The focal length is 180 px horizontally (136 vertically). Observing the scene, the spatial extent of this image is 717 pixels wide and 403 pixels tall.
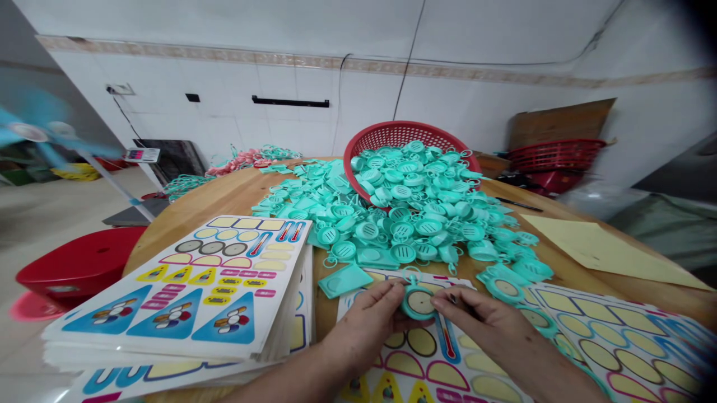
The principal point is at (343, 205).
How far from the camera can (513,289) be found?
28.7cm

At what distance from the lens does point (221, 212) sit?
0.482m

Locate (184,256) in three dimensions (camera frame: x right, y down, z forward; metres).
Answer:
(-0.250, 0.106, 0.277)

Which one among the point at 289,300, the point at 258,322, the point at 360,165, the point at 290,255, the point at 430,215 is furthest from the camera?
the point at 360,165

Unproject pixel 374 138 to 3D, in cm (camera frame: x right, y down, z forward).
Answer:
(9.8, -27.9, 54.1)

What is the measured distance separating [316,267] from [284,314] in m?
0.116

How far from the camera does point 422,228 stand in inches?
14.07

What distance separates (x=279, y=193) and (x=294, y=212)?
167 millimetres

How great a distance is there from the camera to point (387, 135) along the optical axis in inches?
21.84

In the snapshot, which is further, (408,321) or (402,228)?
(402,228)

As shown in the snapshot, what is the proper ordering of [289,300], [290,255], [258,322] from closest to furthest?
[258,322], [289,300], [290,255]

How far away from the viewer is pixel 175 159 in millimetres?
1488

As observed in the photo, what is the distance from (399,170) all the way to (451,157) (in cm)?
19.8

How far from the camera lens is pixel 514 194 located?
2.382 feet

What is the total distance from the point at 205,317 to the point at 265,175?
2.193ft

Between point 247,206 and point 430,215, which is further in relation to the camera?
point 247,206

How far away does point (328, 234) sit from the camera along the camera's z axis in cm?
37.9

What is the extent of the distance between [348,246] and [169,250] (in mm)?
306

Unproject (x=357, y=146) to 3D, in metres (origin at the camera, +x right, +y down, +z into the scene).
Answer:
(0.045, -0.230, 0.512)

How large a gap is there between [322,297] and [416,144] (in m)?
0.550

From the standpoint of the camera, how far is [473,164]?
50.0cm

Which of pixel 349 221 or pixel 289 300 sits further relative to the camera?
pixel 349 221

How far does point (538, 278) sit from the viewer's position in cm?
33.1
